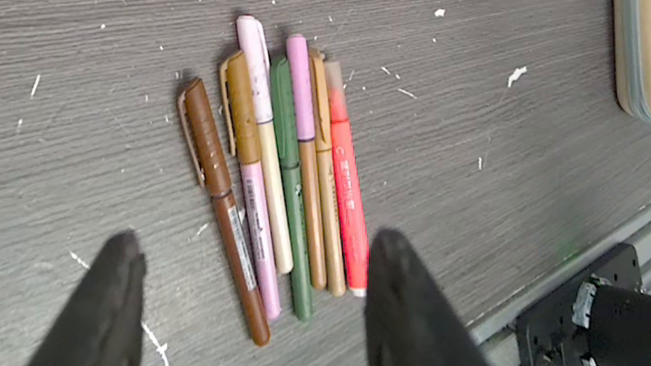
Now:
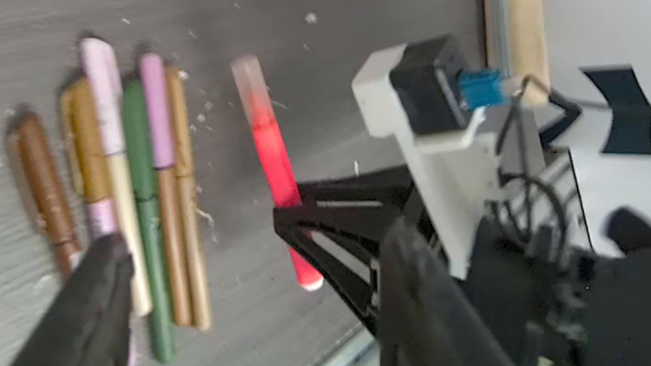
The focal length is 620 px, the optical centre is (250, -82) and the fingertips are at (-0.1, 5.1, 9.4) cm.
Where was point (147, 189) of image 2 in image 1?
[292, 158]
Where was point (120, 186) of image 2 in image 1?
[268, 152]
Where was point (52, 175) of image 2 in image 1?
[212, 135]
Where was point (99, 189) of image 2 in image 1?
[251, 153]
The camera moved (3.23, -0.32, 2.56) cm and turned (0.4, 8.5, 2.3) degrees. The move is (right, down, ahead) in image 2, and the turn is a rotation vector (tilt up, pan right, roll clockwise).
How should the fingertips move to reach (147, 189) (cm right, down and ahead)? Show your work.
Match in image 1: (292, 158)
Lens distortion: small
Without the rotation = (292, 158) rotated by (-0.4, -8.5, -2.3) degrees = (210, 163)
Disparity in x = 210 - 147 = 63 px
Pixels from centre = 210 - 250 = -40 px
Depth = (focal length * move right - pixels from centre * move ahead) / disparity = (620 * 3.23 - (-40) * 2.56) / 63 = (2002.6 - (-102.4)) / 63 = 2105 / 63 = 33.4 cm
Right of the camera ~ -5.5 cm
Down from the camera ~ 13.7 cm
From the fingertips = (right, down, depth) - fingertips = (-5.5, 13.7, 33.4) - (-0.1, 5.1, 9.4) = (-5.4, 8.6, 24.0) cm
Would the fingertips close on that exact spot? no
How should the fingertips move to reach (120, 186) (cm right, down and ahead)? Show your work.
Match in image 1: (268, 152)
Lens distortion: small
Without the rotation = (268, 152) rotated by (-0.4, -8.5, -2.3) degrees = (185, 159)
Disparity in x = 185 - 120 = 65 px
Pixels from centre = 185 - 250 = -65 px
Depth = (focal length * move right - pixels from centre * move ahead) / disparity = (620 * 3.23 - (-65) * 2.56) / 65 = (2002.6 - (-166.4)) / 65 = 2169 / 65 = 33.4 cm
Right of the camera ~ -7.0 cm
Down from the camera ~ 13.6 cm
From the fingertips = (right, down, depth) - fingertips = (-7.0, 13.6, 33.4) - (-0.1, 5.1, 9.4) = (-6.9, 8.5, 24.0) cm
Would the fingertips close on that exact spot? no
